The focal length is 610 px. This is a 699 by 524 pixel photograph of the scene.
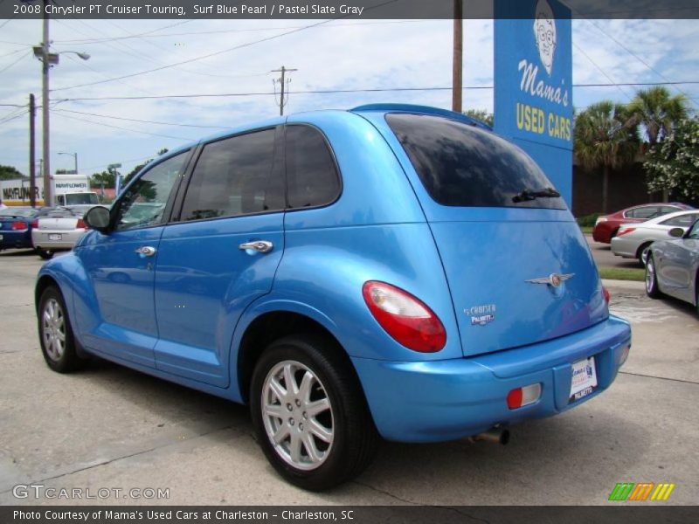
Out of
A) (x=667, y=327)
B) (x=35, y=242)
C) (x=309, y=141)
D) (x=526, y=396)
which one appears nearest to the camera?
(x=526, y=396)

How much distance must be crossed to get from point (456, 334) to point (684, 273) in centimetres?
592

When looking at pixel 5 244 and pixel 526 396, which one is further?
pixel 5 244

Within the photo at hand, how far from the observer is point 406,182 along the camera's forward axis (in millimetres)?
2771

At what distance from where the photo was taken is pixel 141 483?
3.04 meters

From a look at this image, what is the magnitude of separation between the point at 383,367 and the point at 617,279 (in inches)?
386

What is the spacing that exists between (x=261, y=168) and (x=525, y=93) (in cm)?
658

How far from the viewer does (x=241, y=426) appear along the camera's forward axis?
3852mm

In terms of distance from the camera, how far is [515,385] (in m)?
2.56

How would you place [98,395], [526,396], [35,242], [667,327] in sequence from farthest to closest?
[35,242] → [667,327] → [98,395] → [526,396]

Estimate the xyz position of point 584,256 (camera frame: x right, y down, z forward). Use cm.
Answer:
(128, -3, 330)

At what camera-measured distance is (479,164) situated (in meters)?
3.11

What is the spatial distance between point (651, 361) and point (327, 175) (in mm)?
3833

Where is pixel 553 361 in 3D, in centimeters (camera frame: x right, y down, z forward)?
(92, 45, 273)

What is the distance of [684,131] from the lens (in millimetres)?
26219

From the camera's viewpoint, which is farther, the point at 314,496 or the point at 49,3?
the point at 49,3

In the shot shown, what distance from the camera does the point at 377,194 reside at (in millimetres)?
2764

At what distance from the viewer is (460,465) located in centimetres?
323

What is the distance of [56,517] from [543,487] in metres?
2.28

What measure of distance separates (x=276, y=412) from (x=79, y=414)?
1.80m

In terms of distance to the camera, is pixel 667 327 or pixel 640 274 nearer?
pixel 667 327

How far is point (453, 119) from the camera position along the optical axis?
348 centimetres

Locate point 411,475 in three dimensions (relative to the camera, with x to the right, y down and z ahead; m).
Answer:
(0.32, 1.10, 3.12)
